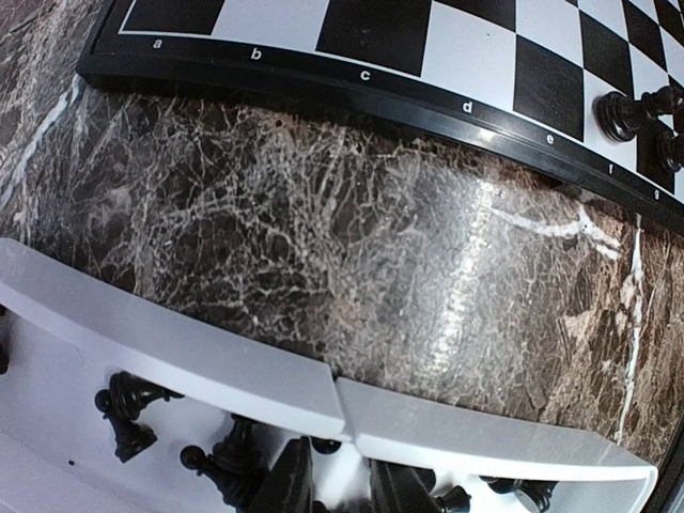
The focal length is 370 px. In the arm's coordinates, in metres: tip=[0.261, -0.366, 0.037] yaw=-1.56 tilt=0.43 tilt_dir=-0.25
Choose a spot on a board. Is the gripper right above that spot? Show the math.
Board: at (504, 77)
Spot straight below the gripper: (334, 422)
Gap right in the image ≈ 0.055 m
Gap up in the image ≈ 0.110 m
Image right, in the arm's axes = (cos(yaw), sin(yaw)) = (cos(-1.56), sin(-1.56)) = (0.011, -1.000)
Image up, in the arm's axes = (-sin(yaw), cos(yaw)) = (1.000, 0.011)
Move = gap right × image right + gap up × image up = 0.055 × (0.011, -1.000) + 0.110 × (1.000, 0.011) = (0.111, -0.054) m
New position = tip + move = (0.261, -0.366) + (0.111, -0.054) = (0.372, -0.420) m
Distance to move = √(0.111² + (-0.054)²) = 0.123 m
Lined up (within 0.02 m)? 0.123 ≥ 0.02, so no
